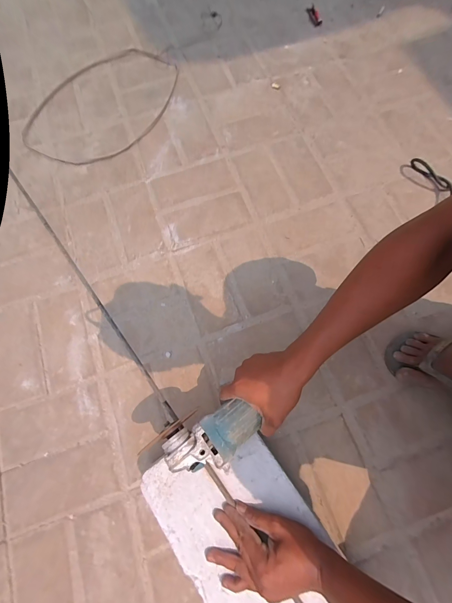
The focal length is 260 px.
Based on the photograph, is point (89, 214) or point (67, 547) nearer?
point (67, 547)

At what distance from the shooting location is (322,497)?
46.6 cm

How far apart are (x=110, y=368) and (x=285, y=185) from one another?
1.885ft

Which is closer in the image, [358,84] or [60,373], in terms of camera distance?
[60,373]

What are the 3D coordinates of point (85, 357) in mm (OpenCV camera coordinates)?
(-289, 115, 541)

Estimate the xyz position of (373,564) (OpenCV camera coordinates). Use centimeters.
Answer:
(24.7, 43.9, 43.9)

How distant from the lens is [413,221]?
305 mm

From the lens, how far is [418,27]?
769 millimetres

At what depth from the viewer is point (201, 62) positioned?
2.603ft

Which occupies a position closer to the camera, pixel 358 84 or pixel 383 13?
pixel 358 84

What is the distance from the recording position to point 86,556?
44.6 cm

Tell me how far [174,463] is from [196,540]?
15.5 cm

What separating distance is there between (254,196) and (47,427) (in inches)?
25.65

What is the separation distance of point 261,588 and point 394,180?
0.811m

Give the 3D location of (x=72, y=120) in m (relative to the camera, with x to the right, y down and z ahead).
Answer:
(-0.434, -0.509, 0.742)

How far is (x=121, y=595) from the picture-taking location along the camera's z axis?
1.416 feet

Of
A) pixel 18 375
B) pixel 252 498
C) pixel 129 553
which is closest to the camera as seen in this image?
pixel 252 498

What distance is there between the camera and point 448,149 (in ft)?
2.165

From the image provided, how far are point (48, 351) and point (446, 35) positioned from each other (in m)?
1.333

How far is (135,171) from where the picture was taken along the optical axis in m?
0.674

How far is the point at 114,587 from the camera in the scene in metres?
0.434

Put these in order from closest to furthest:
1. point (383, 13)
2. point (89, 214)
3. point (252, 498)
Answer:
point (252, 498), point (89, 214), point (383, 13)

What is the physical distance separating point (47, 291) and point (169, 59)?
76.5cm
